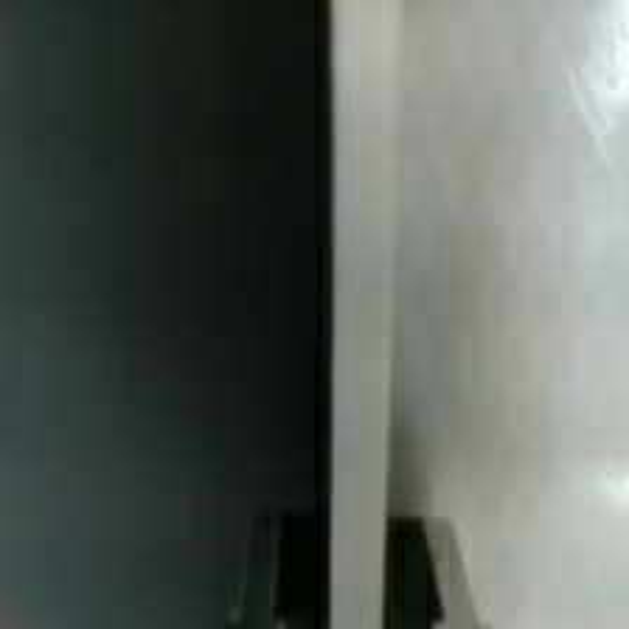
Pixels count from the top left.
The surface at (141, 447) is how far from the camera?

Approximately 4.5 in.

